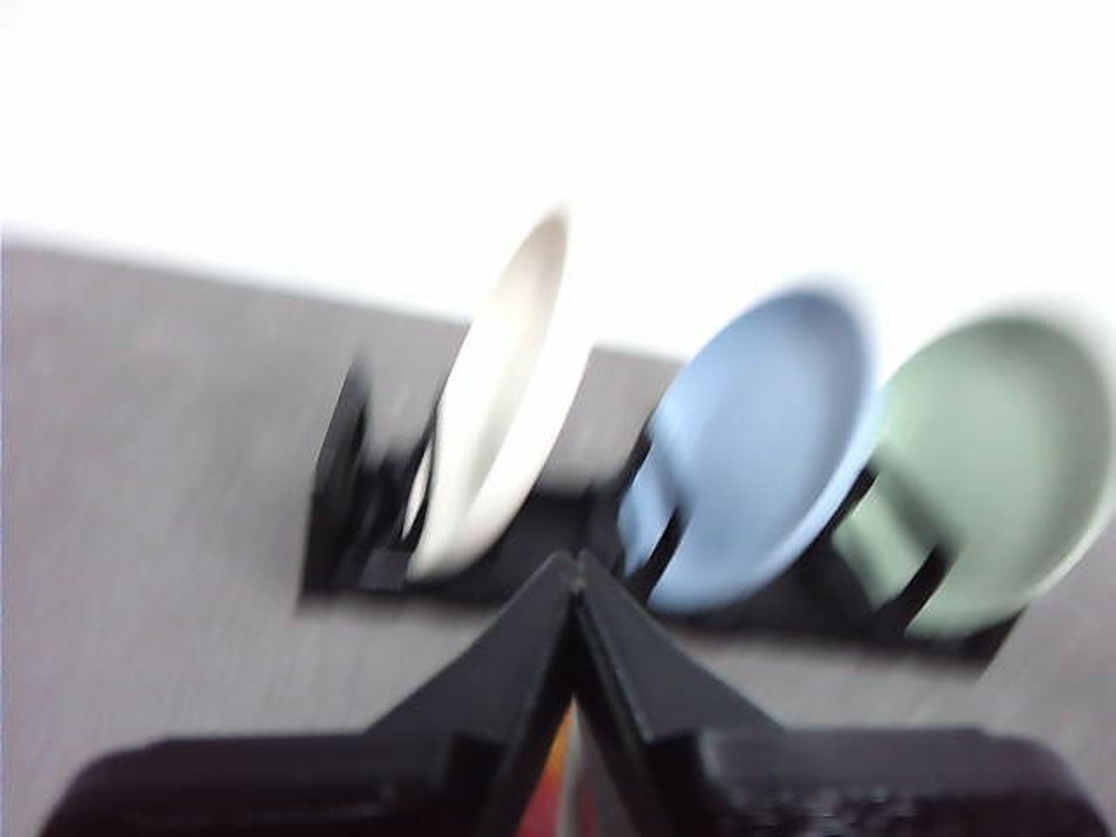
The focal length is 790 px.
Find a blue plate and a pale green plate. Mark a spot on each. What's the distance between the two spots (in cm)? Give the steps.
Blue plate: at (761, 428), depth ≈ 47.4 cm
Pale green plate: at (998, 414), depth ≈ 49.6 cm
Gap across the image ≈ 15.2 cm
Depth gap = 49.6 - 47.4 = 2.2 cm
Distance = √(gap across the image² + depth gap²) = √(15.2² + 2.2²) = 15.4 cm
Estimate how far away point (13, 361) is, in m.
0.518
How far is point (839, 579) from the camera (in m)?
0.492
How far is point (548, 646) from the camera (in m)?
0.097
